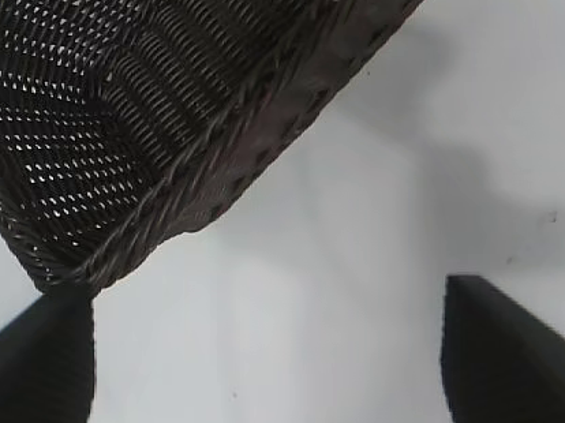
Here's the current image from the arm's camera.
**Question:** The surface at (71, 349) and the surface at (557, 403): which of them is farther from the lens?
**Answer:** the surface at (71, 349)

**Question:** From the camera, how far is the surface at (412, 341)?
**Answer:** about 32 cm

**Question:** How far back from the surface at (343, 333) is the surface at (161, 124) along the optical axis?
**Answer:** about 6 cm

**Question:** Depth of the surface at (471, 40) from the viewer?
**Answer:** about 33 cm

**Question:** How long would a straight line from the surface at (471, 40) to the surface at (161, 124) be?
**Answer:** about 18 cm

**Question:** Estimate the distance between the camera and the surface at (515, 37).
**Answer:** about 32 cm

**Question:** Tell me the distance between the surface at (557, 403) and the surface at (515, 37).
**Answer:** about 27 cm

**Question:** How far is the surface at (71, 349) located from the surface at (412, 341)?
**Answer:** about 23 cm

